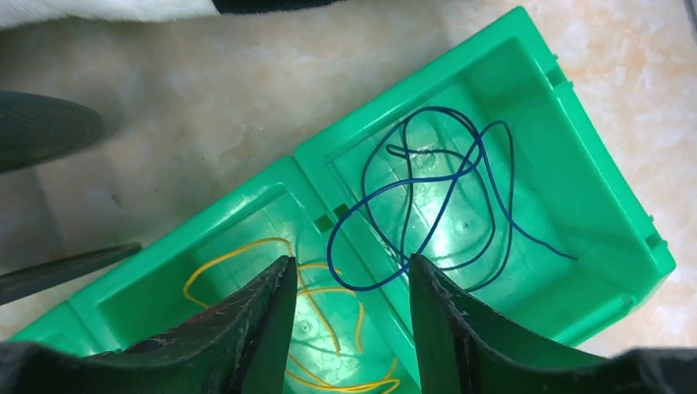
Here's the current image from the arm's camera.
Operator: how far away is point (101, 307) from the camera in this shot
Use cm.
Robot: 19.4 cm
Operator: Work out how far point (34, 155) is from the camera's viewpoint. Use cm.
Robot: 23.4 cm
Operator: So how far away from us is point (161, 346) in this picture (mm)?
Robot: 72 mm
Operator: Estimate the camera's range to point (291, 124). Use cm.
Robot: 26.6 cm
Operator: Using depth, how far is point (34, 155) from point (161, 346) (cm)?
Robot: 21.8 cm
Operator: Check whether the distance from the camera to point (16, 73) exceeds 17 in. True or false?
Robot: false
